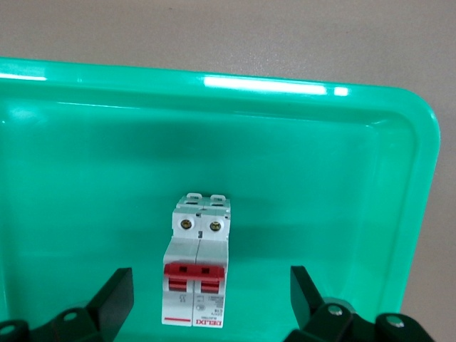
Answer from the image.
Prompt: Can the hand, opened 0.07m, get around the breaker? True or false?
Response: true

Prompt: how long the breaker in real life
Response: 0.087m

